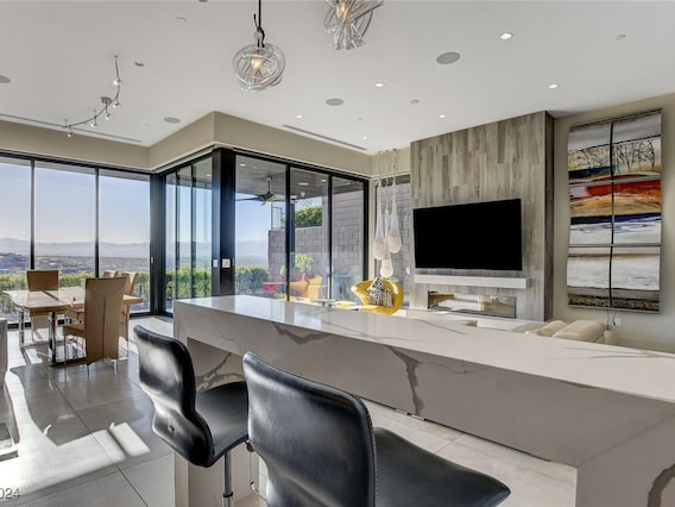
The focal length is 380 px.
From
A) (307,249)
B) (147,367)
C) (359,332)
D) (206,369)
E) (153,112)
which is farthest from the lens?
(307,249)

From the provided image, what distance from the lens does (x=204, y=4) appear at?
3.09 meters

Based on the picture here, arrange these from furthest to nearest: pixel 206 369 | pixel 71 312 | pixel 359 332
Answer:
pixel 71 312
pixel 206 369
pixel 359 332

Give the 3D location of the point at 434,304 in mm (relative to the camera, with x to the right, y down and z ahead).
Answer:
(1666, 873, 6620)

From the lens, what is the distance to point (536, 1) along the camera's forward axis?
3.11 meters

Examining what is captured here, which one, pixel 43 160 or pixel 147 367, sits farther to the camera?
pixel 43 160

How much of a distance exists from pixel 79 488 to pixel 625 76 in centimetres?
626

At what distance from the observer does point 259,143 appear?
6.03m

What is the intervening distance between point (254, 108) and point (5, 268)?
4.91m

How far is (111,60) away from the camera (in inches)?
155

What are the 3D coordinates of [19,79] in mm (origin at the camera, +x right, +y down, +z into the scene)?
(-3676, -2010, 4370)

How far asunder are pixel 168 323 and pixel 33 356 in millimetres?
2243

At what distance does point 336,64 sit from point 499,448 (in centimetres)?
383

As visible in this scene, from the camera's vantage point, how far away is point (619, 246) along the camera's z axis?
16.7ft

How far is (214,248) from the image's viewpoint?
5874mm

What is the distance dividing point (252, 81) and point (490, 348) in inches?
87.6

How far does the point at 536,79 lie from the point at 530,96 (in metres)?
0.53

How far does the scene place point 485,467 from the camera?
2452 mm

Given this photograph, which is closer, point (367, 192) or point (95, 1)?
point (95, 1)

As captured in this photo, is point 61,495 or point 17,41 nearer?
point 61,495

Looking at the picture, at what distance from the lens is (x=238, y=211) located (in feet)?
19.9

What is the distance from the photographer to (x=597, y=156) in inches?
209

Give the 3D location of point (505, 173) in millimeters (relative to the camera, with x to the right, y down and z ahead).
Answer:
(2556, -1220, 5859)
